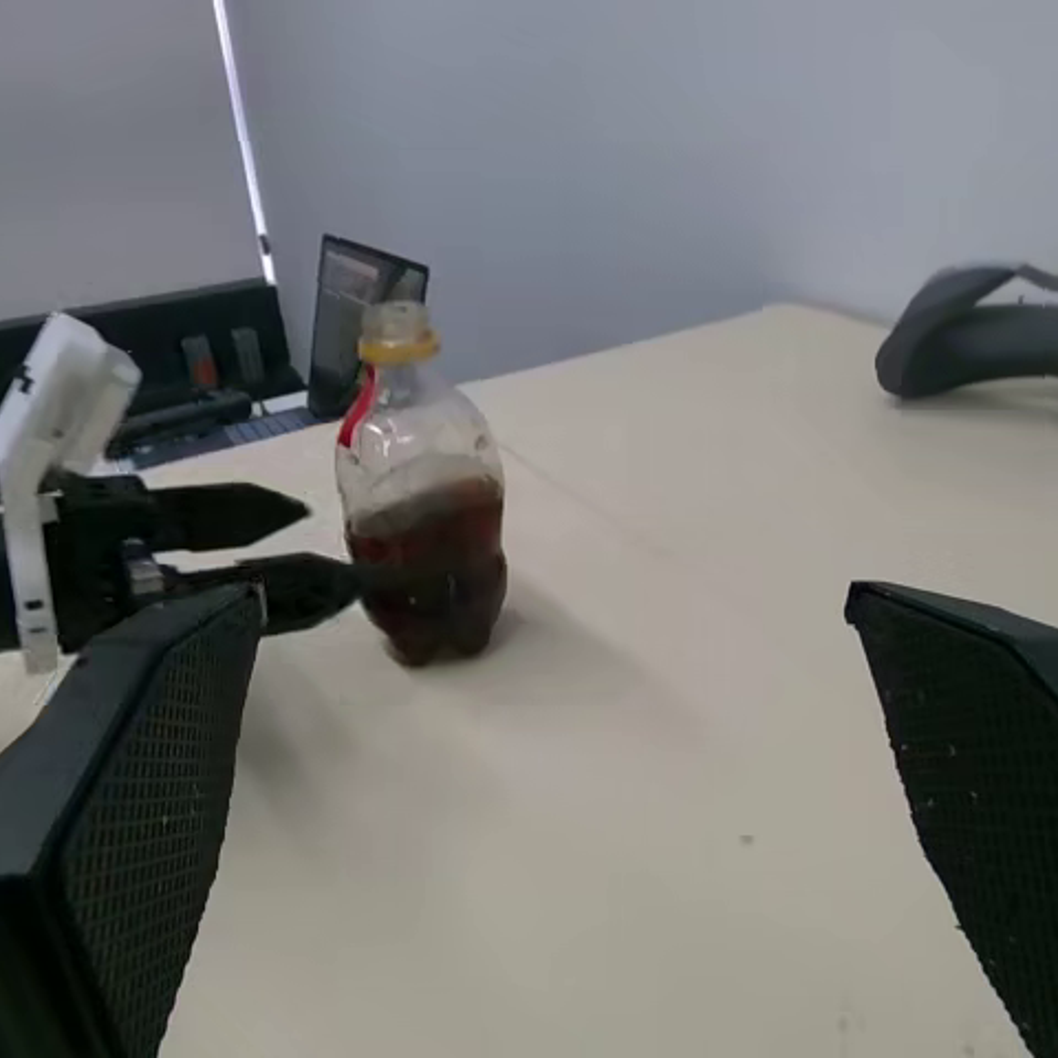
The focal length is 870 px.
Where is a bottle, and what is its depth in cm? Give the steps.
Position in the image: (419, 457)
Opposite edges: (392, 302), (447, 650)
Span in pixels = sqrt((447 - 392)**2 + (650 - 302)**2) = 352 px
Actual span ~ 14.7 cm
Depth = focal length * actual span / span in pixels = 870 * 14.7 / 352 = 36.3 cm
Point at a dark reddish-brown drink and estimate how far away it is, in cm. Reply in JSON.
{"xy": [428, 552], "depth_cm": 34.8}
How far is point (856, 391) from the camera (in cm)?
59.6
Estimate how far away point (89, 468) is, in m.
0.284
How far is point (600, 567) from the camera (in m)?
0.430
